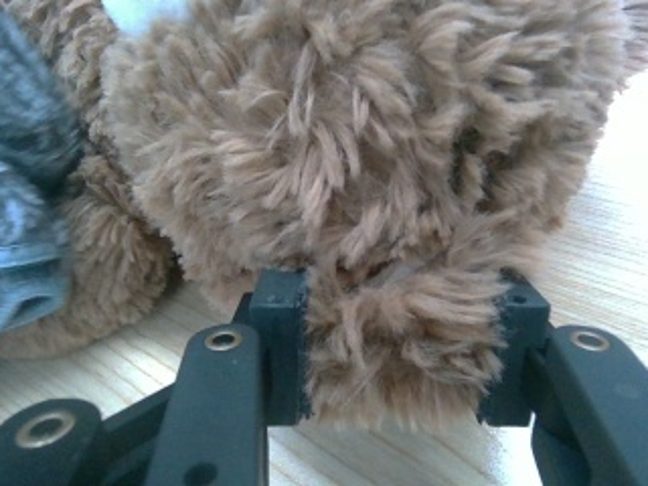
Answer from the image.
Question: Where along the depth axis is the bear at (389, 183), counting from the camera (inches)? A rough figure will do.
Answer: 3 in

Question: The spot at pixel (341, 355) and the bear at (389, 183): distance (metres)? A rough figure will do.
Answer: 0.03 m

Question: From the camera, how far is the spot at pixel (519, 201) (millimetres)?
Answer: 76 mm

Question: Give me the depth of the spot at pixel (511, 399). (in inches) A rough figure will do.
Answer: 3 in

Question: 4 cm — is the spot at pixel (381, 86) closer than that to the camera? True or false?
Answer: false

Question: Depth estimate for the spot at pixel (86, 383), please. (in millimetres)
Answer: 155 mm

